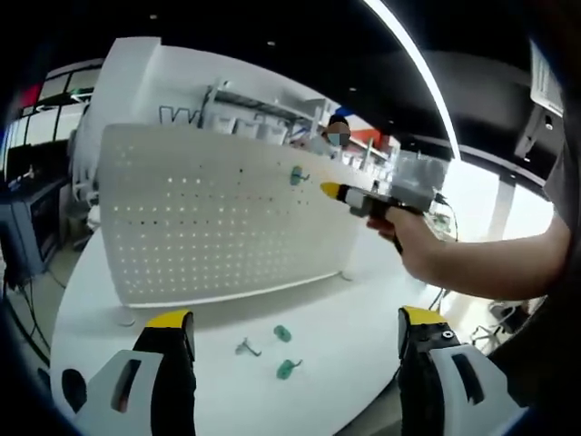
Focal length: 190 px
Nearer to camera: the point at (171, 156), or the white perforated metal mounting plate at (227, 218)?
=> The point at (171, 156).
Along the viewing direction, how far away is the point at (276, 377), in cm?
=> 26.1 centimetres.
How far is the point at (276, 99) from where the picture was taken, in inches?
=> 84.4 inches.
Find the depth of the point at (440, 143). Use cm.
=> 349.3 centimetres.
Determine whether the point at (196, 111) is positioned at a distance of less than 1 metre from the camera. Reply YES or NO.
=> NO.
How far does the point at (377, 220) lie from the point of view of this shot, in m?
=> 0.290 metres.
